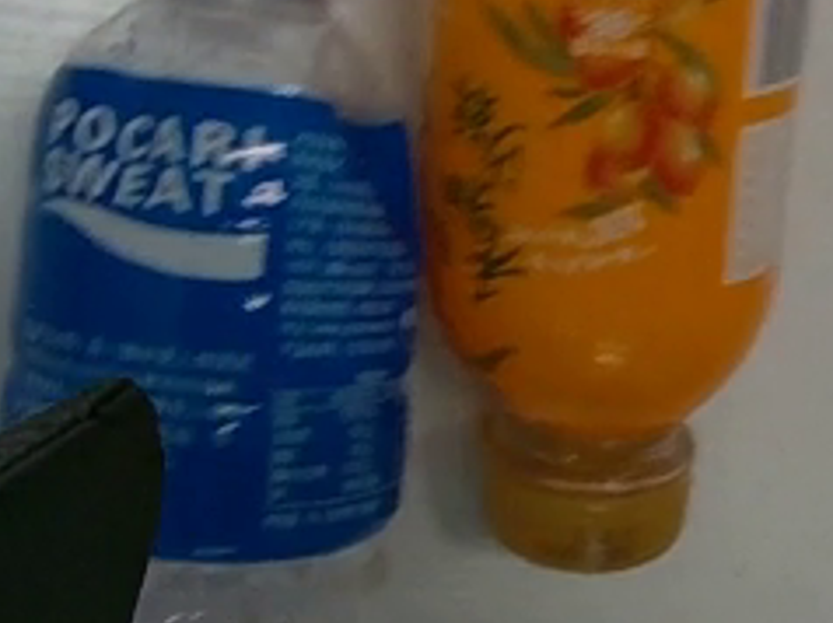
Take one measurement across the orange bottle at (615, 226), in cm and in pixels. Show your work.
Physical size ≈ 5.7 cm
Opposite edges: (425, 217), (778, 234)
Size in the image = √((778 − 425)² + (234 − 217)²) = 353 px
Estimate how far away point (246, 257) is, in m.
0.195
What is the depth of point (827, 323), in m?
0.298
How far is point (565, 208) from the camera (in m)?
0.210
